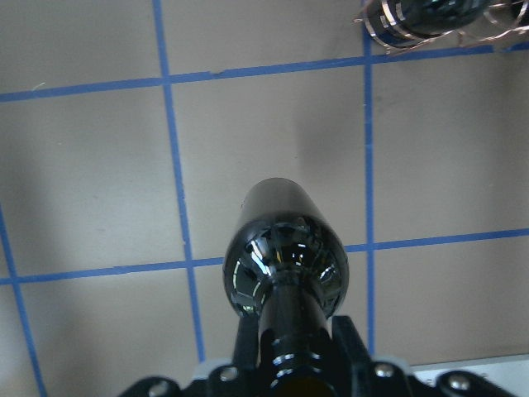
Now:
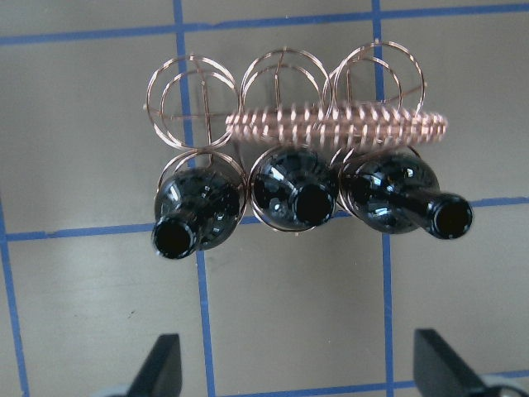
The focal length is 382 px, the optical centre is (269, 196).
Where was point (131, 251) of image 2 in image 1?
[297, 92]
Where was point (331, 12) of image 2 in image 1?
out of view
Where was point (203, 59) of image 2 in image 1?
out of view
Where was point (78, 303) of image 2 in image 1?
[244, 148]
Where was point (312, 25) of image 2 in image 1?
out of view
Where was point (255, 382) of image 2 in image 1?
[415, 226]
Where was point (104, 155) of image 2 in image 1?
out of view
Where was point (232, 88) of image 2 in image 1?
out of view
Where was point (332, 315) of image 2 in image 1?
[496, 156]
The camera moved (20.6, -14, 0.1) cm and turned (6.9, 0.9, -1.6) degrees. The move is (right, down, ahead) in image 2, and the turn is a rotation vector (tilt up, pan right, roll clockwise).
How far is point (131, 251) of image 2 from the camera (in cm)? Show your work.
Match in image 1: (297, 92)
Lens distortion: small
Corrected for the turn = (297, 92) rotated by (-6.9, -0.9, 1.6) degrees = (293, 141)
Disparity in x = 293 − 131 = 162 px
Pixels from centre = 293 − 269 = 24 px
Depth = (focal length × move right − pixels from centre × move ahead) / disparity = (382 × 20.6 − 24 × 0.1) / 162 = (7869.2 − 2.4) / 162 = 7866.8 / 162 = 48.6 cm
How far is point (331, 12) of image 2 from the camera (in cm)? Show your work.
Match in image 1: out of view, so can't triangulate
Depth by eye ≈ 46.2 cm
